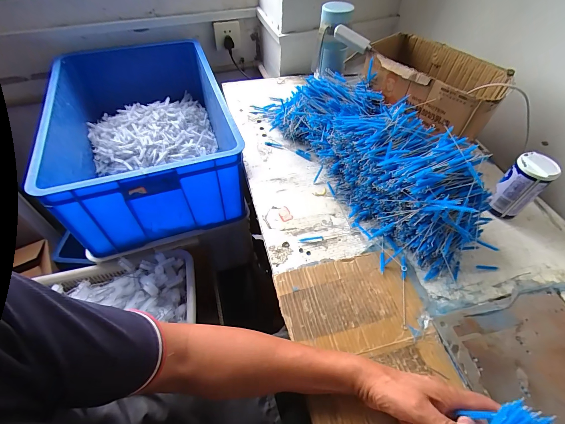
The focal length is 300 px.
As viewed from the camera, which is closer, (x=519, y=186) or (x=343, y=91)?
(x=519, y=186)

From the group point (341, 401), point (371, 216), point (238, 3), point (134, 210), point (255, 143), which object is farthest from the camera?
point (238, 3)

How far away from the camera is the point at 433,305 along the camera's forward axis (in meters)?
0.479

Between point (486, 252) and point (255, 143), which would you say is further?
point (255, 143)

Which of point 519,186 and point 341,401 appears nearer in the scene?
point 341,401

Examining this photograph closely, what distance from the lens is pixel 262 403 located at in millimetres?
468

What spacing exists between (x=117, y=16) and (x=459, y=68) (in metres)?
0.998

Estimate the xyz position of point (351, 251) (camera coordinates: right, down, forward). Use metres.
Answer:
(0.127, 0.071, 0.543)

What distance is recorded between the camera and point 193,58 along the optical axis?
956mm

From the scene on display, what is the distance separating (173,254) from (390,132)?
0.578 metres

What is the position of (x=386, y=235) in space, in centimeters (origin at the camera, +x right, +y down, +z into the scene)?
(19.7, 4.4, 55.8)

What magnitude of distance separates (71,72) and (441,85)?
1091 mm

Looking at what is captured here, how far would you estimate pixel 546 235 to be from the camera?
0.586m

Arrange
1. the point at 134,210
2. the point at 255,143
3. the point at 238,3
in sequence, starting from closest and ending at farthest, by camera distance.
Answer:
1. the point at 134,210
2. the point at 255,143
3. the point at 238,3

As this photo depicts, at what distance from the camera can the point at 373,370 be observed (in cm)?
35.6

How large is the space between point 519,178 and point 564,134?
0.822 feet

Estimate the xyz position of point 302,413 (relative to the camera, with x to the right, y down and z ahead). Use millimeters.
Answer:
(54, 554, 815)

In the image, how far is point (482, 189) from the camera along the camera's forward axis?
19.58 inches

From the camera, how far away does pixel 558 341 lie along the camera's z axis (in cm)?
44.5

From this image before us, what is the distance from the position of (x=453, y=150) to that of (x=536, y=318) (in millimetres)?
293

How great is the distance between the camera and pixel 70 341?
256mm

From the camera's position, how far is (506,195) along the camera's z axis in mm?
573

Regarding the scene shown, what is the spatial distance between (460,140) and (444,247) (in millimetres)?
188
